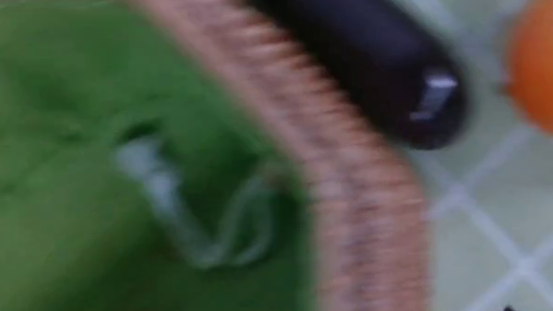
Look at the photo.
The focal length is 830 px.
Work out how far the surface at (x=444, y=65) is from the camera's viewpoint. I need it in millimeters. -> roughly 295 millimeters
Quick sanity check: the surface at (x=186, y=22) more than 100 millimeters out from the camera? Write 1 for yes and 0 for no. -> 1
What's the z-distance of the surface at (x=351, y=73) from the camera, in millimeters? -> roughly 309 millimeters
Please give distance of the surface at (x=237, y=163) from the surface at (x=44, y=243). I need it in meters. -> roughly 0.087 meters
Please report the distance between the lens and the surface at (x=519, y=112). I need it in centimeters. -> roughly 33.5 centimeters
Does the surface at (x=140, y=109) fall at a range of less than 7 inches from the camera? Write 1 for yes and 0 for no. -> 0
